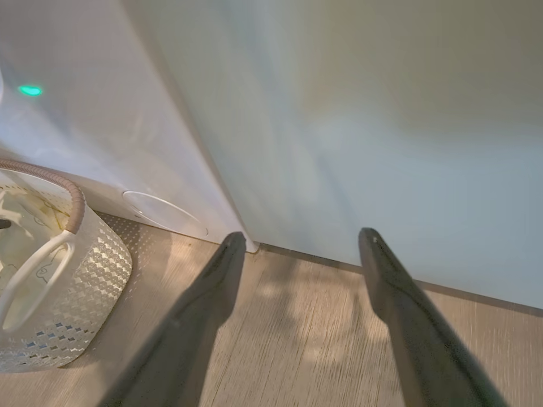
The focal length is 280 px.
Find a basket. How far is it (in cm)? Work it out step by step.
Position in the image: (95, 265)
Endpoints: (37, 167), (37, 369)
Apparent size = 369 − 167 = 202 px
Actual size ≈ 23.0 cm
Depth = focal length × actual size ÷ apparent size = 280 × 23.0 ÷ 202 = 31.9 cm
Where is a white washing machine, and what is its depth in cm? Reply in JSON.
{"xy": [83, 113], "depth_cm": 19.8}
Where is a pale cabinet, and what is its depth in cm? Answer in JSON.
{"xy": [451, 142], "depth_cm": 13.5}
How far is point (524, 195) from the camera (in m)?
0.150
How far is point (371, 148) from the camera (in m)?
0.153
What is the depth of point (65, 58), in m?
0.154
